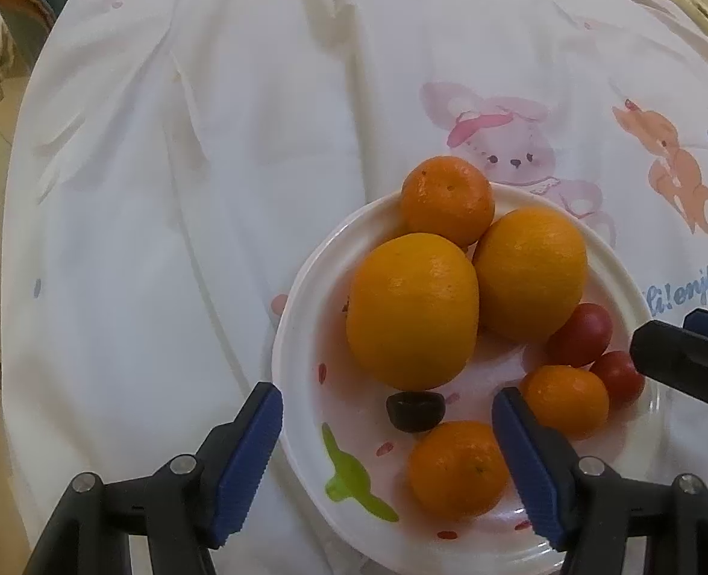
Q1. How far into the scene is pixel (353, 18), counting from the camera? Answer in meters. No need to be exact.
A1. About 0.21 meters

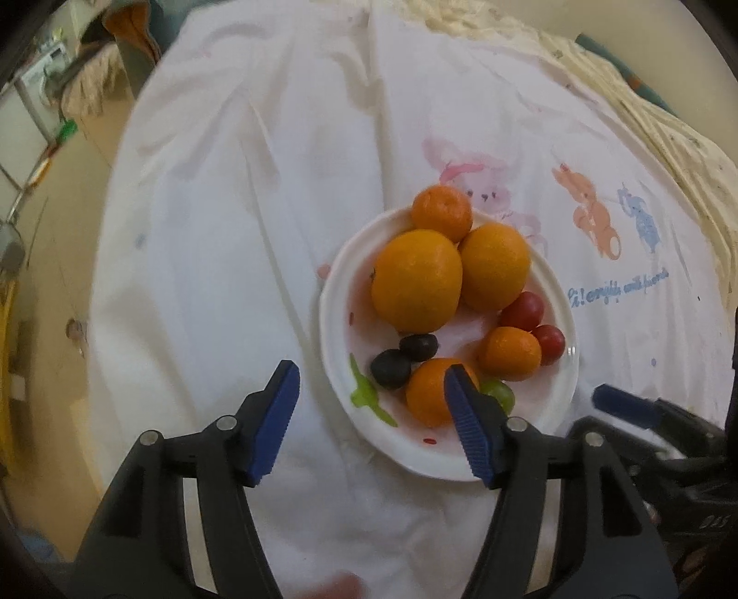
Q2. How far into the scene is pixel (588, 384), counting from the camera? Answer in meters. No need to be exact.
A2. About 0.18 meters

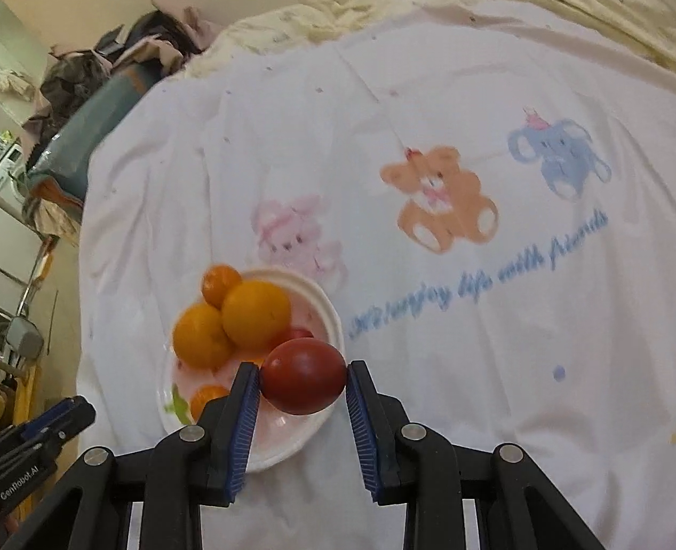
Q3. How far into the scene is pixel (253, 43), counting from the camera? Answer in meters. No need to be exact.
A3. About 0.65 meters

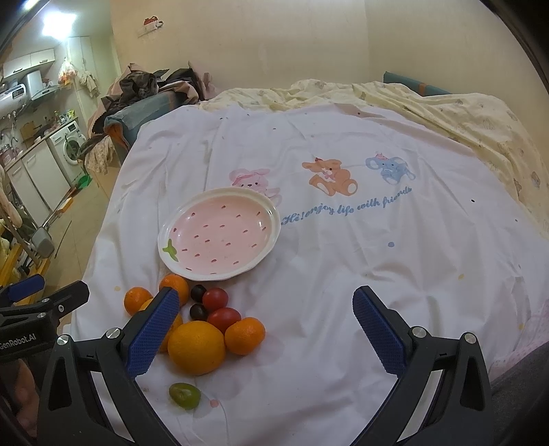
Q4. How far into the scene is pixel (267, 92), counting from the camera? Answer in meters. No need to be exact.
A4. About 0.94 meters

